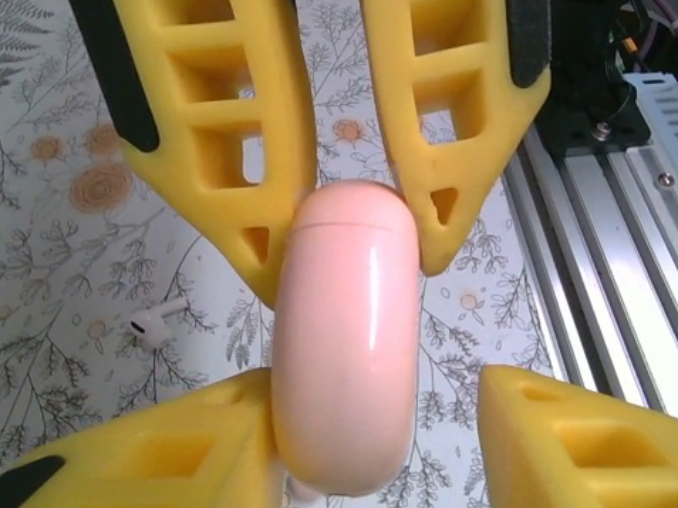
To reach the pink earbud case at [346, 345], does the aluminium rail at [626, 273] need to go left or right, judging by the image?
Left.
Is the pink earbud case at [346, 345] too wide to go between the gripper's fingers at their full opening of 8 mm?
Yes.
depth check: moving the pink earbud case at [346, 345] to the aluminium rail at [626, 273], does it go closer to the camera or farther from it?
Farther.
